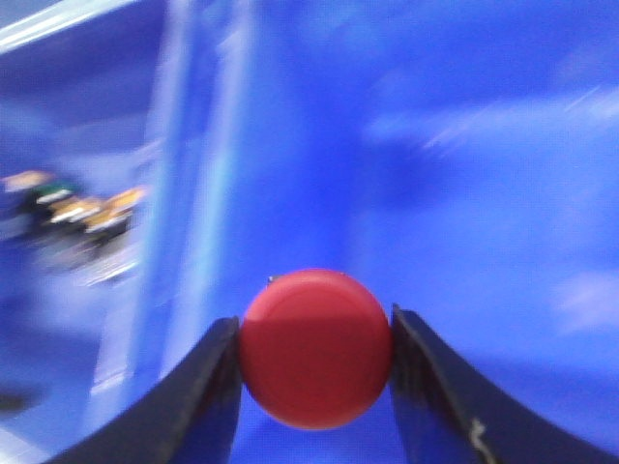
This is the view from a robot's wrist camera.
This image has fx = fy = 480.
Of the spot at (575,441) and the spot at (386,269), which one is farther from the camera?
the spot at (386,269)
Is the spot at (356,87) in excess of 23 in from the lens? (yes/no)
no
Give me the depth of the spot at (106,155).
23.0 in
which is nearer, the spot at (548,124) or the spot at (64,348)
the spot at (548,124)
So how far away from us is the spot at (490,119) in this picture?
13.9 in
